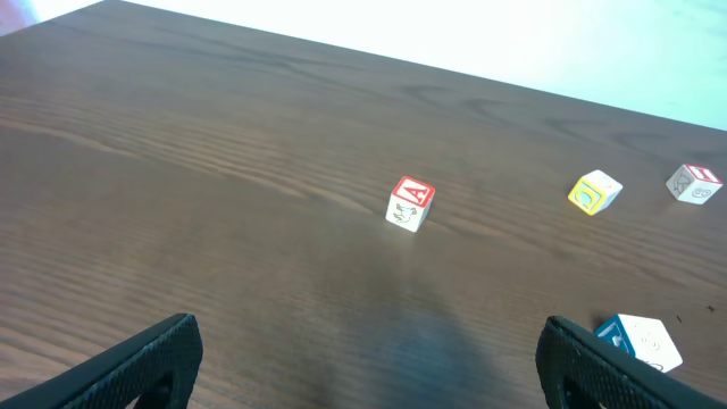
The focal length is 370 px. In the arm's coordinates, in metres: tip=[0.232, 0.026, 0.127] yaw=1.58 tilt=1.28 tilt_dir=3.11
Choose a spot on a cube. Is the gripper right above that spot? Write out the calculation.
Cube: pixel (637, 334)
Spot straight below the gripper: below the picture
Gap right in the picture ≈ 0.198 m
Gap up in the picture ≈ 0.073 m
Picture right, in the arm's axes = (cos(yaw), sin(yaw)) = (cos(1.58), sin(1.58)) = (-0.009, 1.000)
Picture up, in the arm's axes = (-sin(yaw), cos(yaw)) = (-1.000, -0.009)
Move = gap right × picture right + gap up × picture up = 0.198 × (-0.009, 1.000) + 0.073 × (-1.000, -0.009) = (-0.075, 0.197) m
Goal = tip + move = (0.232, 0.026) + (-0.075, 0.197) = (0.157, 0.223) m
Distance to move = √((-0.075)² + 0.197²) = 0.211 m
Lined up (within 0.02 m)? 0.211 ≥ 0.02, so no
